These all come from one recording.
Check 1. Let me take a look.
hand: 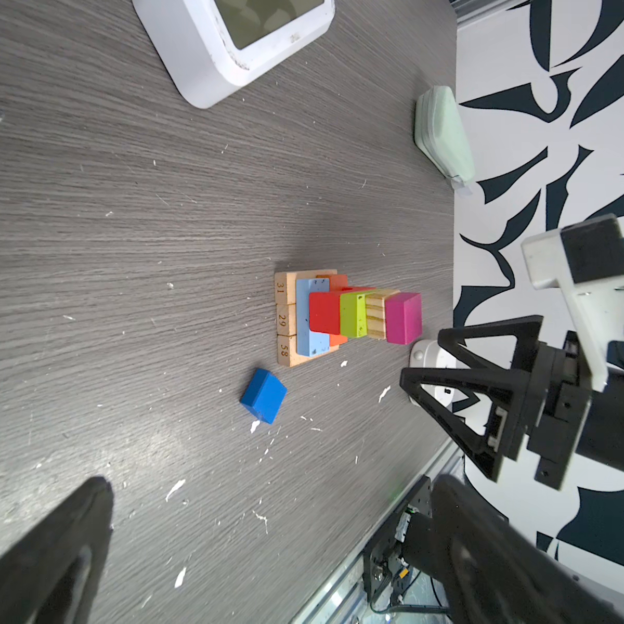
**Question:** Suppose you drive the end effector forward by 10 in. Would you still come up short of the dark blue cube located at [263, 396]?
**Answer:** No

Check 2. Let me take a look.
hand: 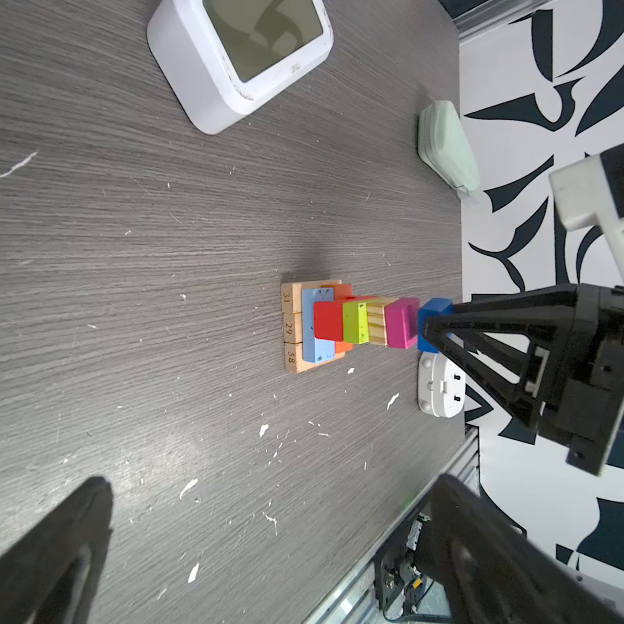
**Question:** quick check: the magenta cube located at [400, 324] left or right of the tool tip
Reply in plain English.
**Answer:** I'd say right.

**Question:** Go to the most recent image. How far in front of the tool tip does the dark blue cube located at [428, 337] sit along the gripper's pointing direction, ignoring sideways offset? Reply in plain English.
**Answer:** Looks like 5 in.

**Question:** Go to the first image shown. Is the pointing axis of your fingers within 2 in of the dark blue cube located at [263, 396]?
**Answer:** No

